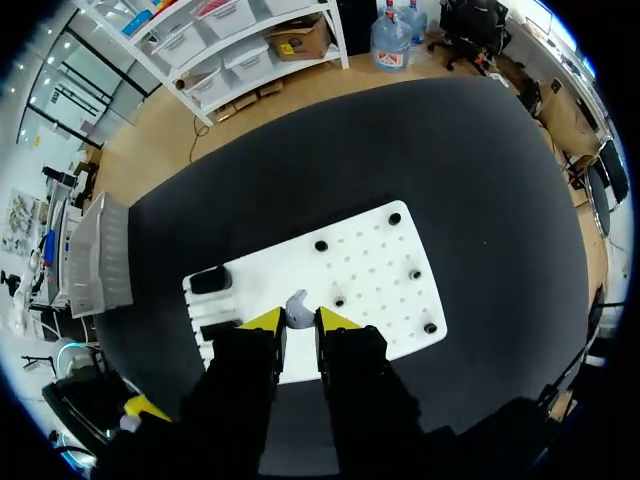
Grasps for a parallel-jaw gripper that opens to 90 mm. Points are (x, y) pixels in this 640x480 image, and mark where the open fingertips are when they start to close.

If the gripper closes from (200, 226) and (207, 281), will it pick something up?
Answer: No

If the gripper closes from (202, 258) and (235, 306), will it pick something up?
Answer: Yes

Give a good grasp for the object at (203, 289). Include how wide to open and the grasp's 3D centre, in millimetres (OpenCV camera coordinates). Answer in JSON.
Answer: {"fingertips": [[213, 262], [221, 300]], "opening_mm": 48, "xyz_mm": [-108, 58, 232]}

